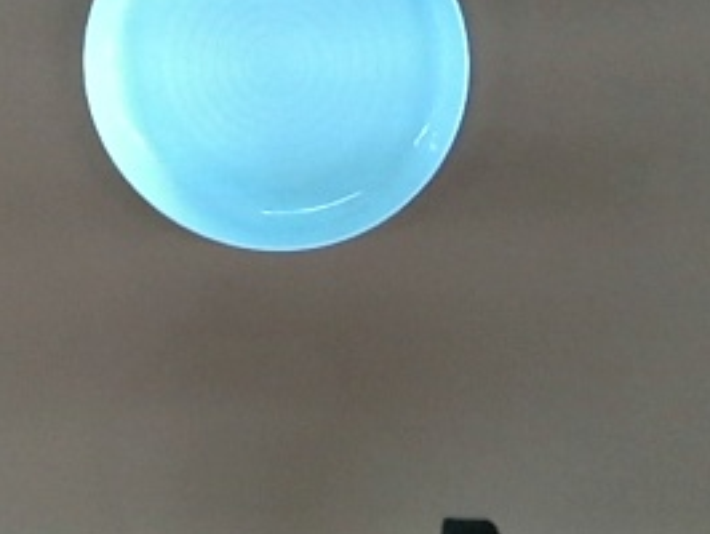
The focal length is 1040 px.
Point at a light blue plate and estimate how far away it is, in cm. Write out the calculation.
Location: (276, 44)
Endpoints: (84, 64), (468, 64)
Size in pixels = 468 − 84 = 384 px
Physical size ≈ 18.4 cm
Distance from the camera = focal length × physical size ÷ size in pixels = 1040 × 18.4 ÷ 384 = 49.8 cm
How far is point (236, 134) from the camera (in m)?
0.521
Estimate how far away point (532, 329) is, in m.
0.539
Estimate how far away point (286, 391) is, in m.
0.571
